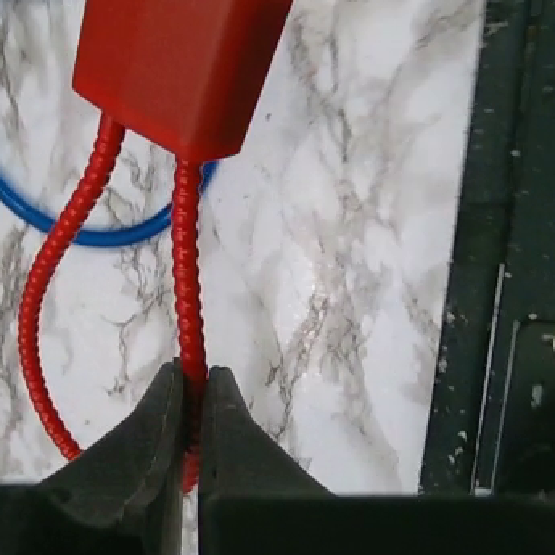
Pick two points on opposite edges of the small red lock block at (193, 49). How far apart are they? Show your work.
Real size ≈ 3.3 cm
Edges: (86, 12), (265, 75)
Apparent size = √((265 - 86)² + (75 - 12)²) = 190 px
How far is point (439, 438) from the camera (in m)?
0.396
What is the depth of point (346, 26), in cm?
35.8
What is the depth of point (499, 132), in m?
0.349
